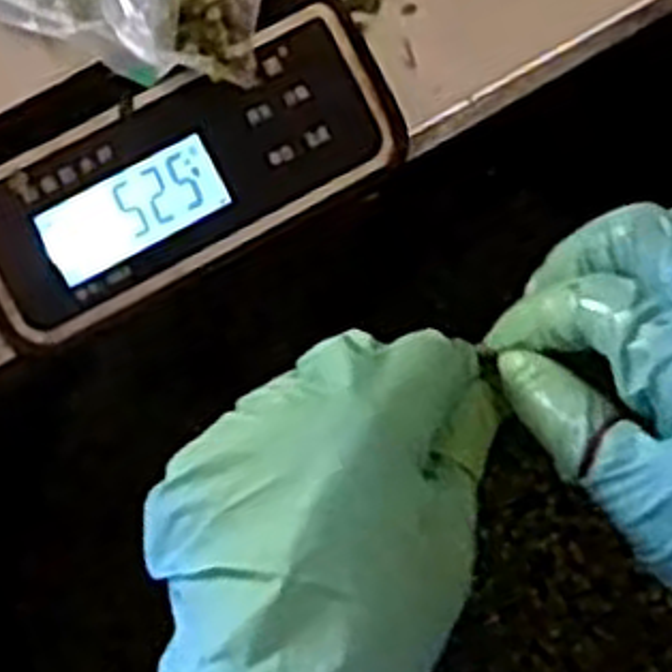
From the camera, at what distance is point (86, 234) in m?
0.445

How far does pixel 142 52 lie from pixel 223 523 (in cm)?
13.6

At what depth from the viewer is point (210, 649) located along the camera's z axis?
352 millimetres

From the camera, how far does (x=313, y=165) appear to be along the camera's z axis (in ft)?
1.510

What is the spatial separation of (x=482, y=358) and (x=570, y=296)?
39mm

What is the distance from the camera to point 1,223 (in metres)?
0.435

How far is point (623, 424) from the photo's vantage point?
0.384 meters

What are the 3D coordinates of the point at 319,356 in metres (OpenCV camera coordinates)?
(-0.005, 0.005, 0.384)

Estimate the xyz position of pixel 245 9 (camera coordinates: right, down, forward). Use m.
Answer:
(-0.028, -0.101, 0.419)

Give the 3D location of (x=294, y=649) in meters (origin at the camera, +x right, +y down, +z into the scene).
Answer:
(-0.011, 0.077, 0.343)

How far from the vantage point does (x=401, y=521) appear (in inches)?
13.97

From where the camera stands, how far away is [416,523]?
360 millimetres

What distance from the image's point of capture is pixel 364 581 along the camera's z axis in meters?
0.347

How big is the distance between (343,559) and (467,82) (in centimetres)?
21.2

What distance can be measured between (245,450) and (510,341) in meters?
0.089

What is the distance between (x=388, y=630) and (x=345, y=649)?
0.014 meters

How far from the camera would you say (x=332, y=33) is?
1.509 feet
